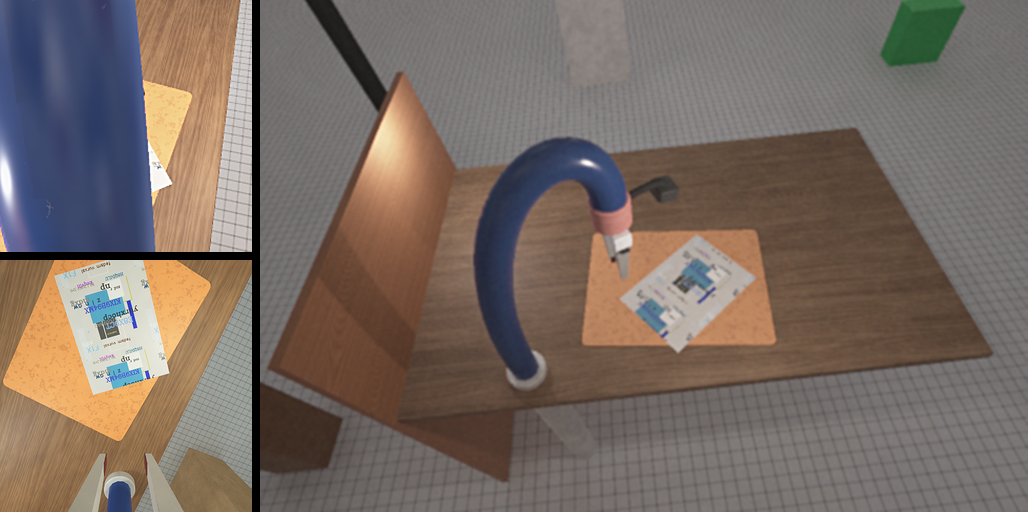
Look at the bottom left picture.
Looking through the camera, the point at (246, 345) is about 121.7 cm away.
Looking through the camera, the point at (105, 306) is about 37.7 cm away.
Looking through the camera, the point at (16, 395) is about 41.1 cm away.
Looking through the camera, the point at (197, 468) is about 115.7 cm away.
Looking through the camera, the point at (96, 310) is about 37.8 cm away.
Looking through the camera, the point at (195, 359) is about 40.7 cm away.
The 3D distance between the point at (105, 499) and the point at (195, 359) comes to 48.7 cm.
